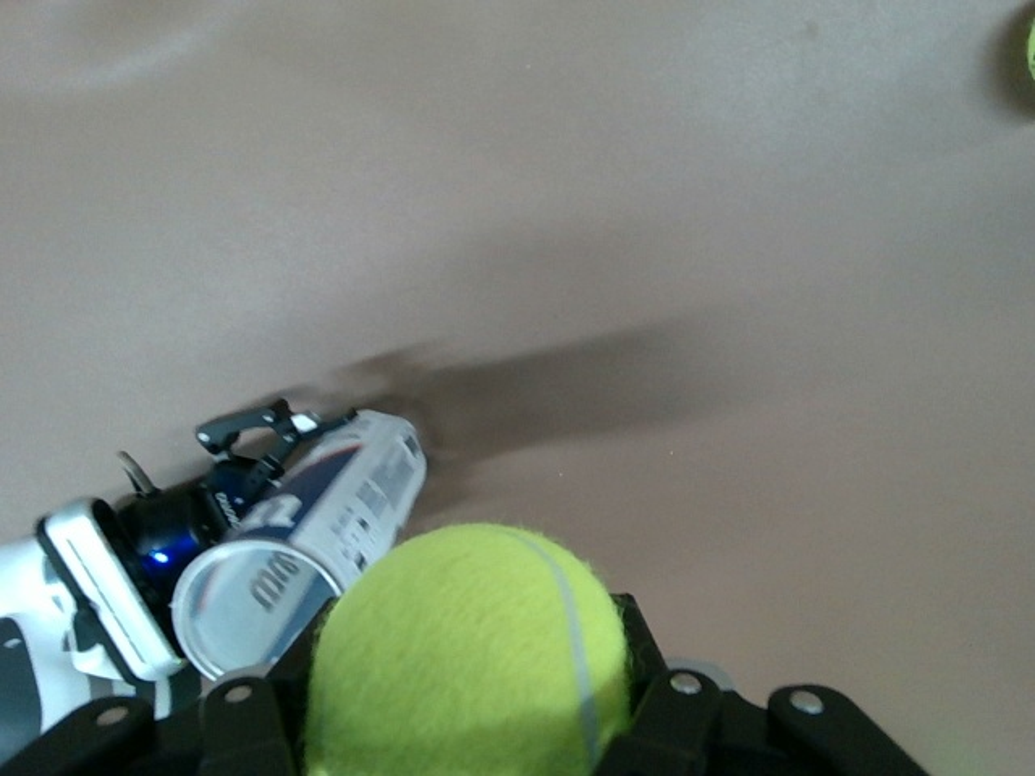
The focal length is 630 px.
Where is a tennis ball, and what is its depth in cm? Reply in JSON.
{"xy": [473, 655], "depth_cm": 11.0}
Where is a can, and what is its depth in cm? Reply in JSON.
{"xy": [246, 597], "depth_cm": 29.5}
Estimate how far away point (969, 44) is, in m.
0.359
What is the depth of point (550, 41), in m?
0.399
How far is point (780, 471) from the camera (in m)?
0.469
